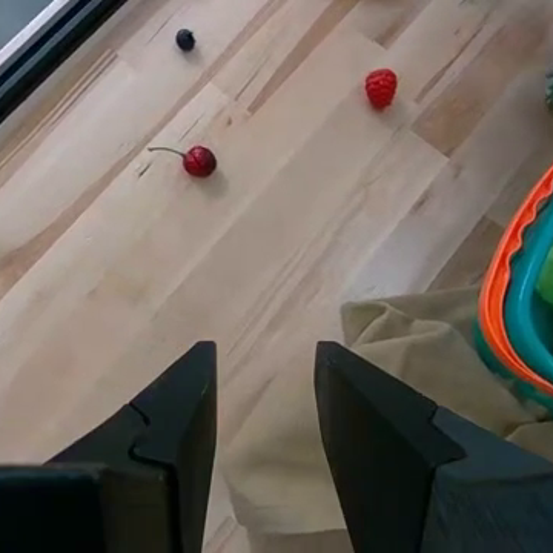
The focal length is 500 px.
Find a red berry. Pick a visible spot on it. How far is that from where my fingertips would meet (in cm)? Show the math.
Where the fingertips would meet: at (275, 367), depth ≈ 11.0 cm
Red berry: at (381, 79), depth ≈ 36.1 cm
Ahead = object depth - fingertip depth = 36.1 - 11.0 = 25.1 cm
Right of the fingertips ≈ 10.1 cm
Down from the fingertips ≈ -16.6 cm
Straight-line distance = sqrt(ahead^2 + right^2 + down^2) = sqrt(25.1^2 + 10.1^2 + (-16.6)^2) = 31.7 cm
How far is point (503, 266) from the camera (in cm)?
26.9
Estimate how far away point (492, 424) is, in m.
0.316
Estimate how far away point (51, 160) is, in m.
0.361
